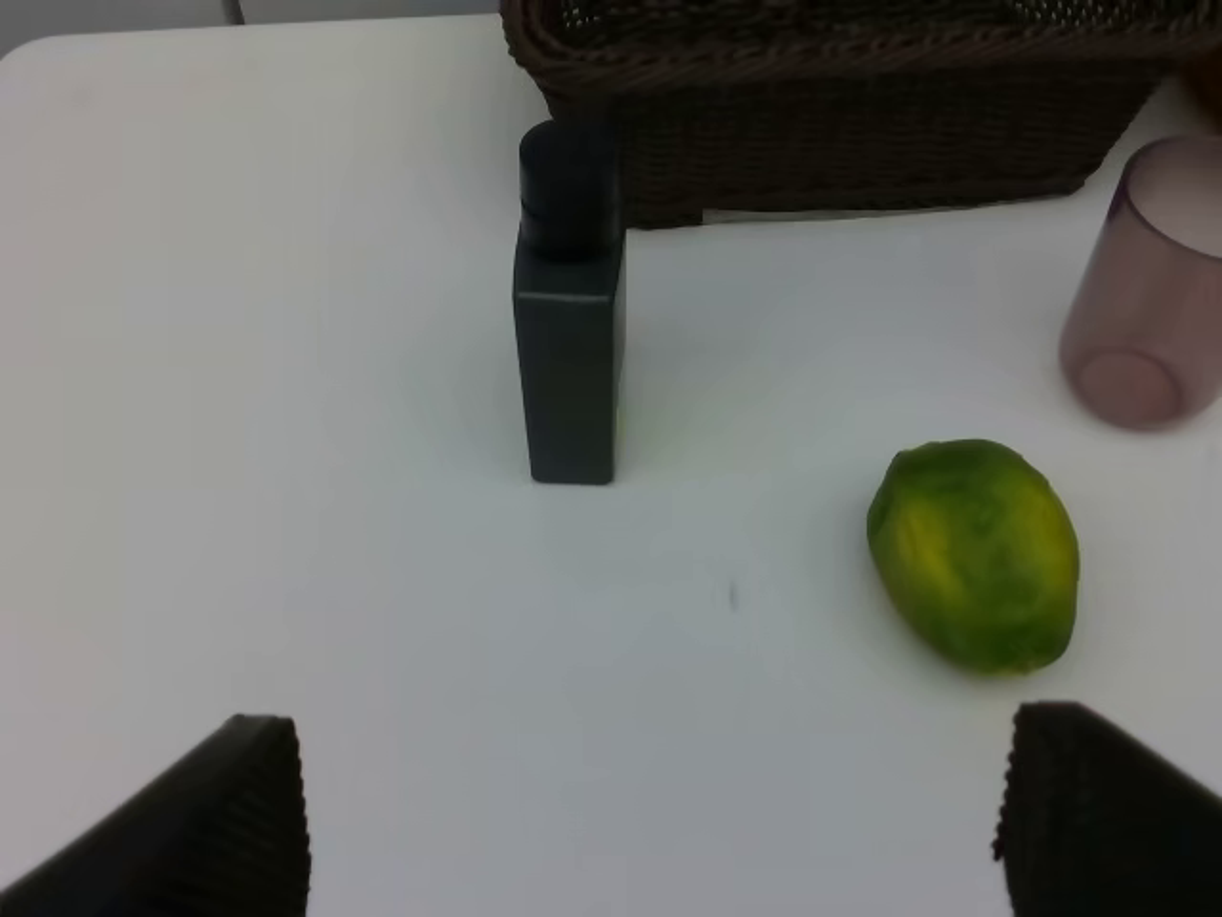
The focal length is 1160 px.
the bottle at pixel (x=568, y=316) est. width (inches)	1.4
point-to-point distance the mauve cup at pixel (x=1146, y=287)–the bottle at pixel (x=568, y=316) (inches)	8.3
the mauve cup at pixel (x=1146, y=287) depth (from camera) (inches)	16.4
